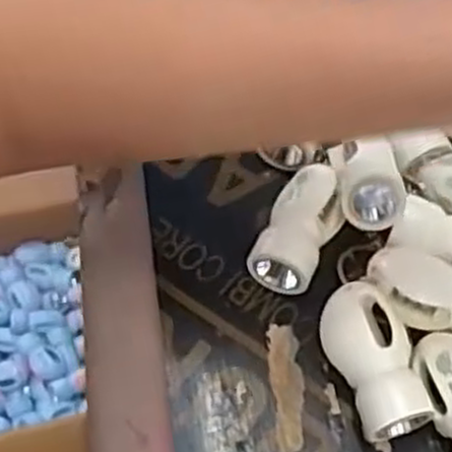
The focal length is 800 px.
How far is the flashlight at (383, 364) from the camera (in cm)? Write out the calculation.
Edges: (340, 288), (408, 434)
Real size: about 6.9 cm
Apparent size = sqrt((408 - 340)^2 + (434 - 288)^2) = 161 px
Depth = focal length * real size / apparent size = 800 * 6.9 / 161 = 34.3 cm
